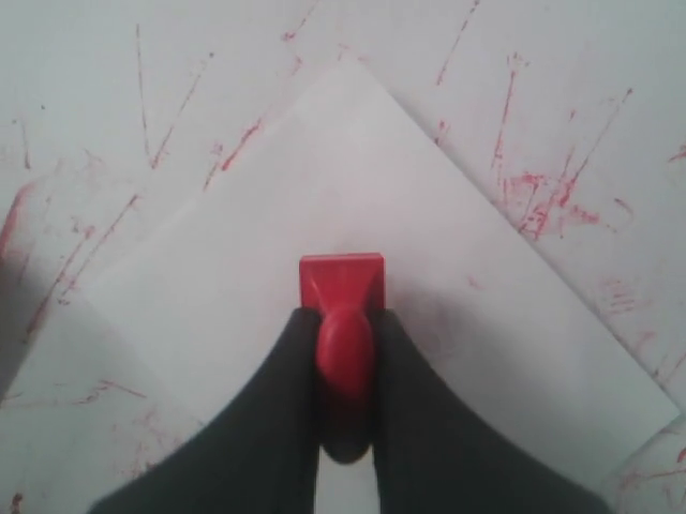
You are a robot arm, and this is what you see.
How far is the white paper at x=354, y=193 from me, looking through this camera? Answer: 0.160 m
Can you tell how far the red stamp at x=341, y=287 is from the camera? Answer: 0.117 m
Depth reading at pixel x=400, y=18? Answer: 0.162 m
